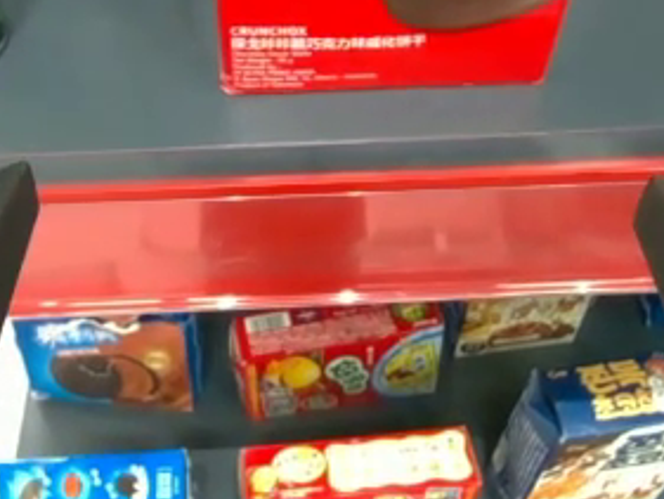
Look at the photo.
Query: Measure the surface at <615, 327> to the surface at <402, 275>, straight line. Measure in meters.
Result: Roughly 0.454 m.
Query: Work out how far the surface at <615, 327> is from the camera's viewpoint. Measure in meters.
Result: That's 0.628 m.
Query: What distance is the surface at <646, 3> from the camera at? Measure in meters.
Result: Close to 0.258 m.
Query: Given the surface at <374, 441> and the surface at <558, 254>, return the one closer to the camera.
Result: The closer one is the surface at <558, 254>.
